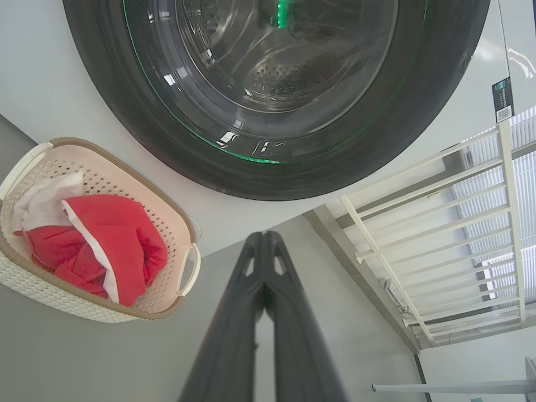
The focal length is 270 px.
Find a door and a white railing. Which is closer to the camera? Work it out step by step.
Door: at (408, 111), depth ≈ 35.1 cm
White railing: at (513, 223), depth ≈ 156.1 cm
Compare the depths: 35.1 < 156.1
Closer: door
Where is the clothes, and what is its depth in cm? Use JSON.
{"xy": [106, 239], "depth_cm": 38.3}
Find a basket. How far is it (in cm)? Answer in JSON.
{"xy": [45, 287], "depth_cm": 33.2}
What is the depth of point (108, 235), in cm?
38.7
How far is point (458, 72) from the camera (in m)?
0.311
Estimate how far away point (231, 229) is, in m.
0.574
